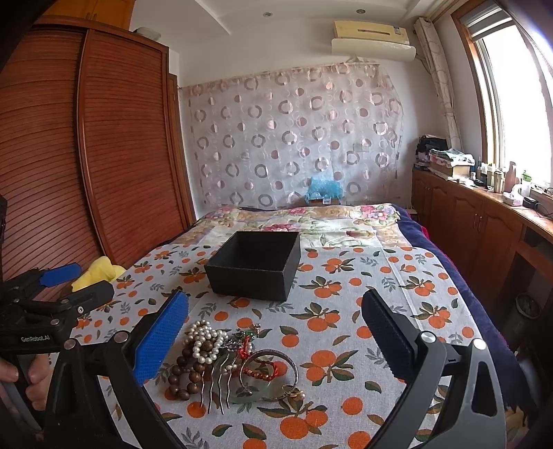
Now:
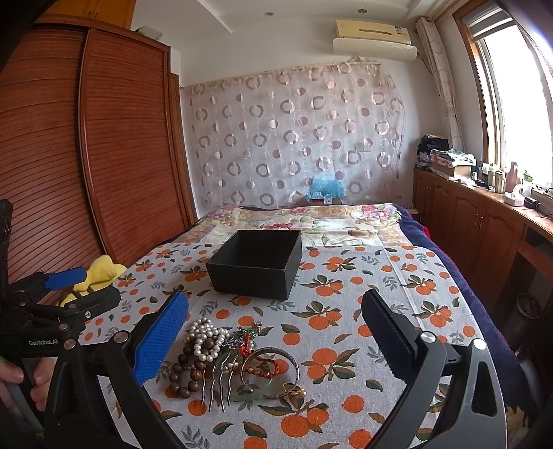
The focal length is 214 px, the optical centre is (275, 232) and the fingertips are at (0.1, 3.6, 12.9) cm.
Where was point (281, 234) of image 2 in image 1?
[280, 235]
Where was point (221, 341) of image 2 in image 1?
[219, 343]
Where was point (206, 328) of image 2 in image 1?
[205, 331]
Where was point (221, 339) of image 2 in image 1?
[219, 341]
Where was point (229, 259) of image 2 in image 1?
[227, 261]
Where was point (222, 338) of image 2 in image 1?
[220, 341]
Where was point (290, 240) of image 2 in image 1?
[288, 241]
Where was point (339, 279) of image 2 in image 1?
[338, 280]
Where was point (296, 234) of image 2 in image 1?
[294, 235]
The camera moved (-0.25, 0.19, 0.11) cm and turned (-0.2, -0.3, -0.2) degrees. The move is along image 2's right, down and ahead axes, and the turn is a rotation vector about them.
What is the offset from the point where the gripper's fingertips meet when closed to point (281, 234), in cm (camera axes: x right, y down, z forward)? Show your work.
In image 1: (280, 235)
Lens distortion: small
Corrected for the turn = (280, 235) rotated by (0.2, 0.3, 0.2) degrees = (281, 234)
Shift in x = 281 - 281 = 0 px, too small to triangulate
Depth ≈ 39.1 cm
Right of the camera = (x - centre x) * depth / focal length = (281 - 275) * 39.1 / 214 = 1.1 cm
Down from the camera = (y - centre y) * depth / focal length = (234 - 232) * 39.1 / 214 = 0.4 cm
From the fingertips = (right, down, depth) - fingertips = (1.1, 0.4, 39.1) - (0.1, 3.6, 12.9) = (1.0, -3.2, 26.2) cm
Between the fingers? no
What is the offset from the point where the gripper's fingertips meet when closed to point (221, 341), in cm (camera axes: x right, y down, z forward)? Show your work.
In image 1: (219, 343)
Lens distortion: too large to triangulate
Depth ≈ 22.0 cm
Right of the camera ≈ -6.3 cm
Down from the camera ≈ 12.6 cm
From the fingertips = (right, down, depth) - fingertips = (-6.3, 12.6, 22.0) - (0.1, 3.6, 12.9) = (-6.4, 9.0, 9.1) cm
Between the fingers? no
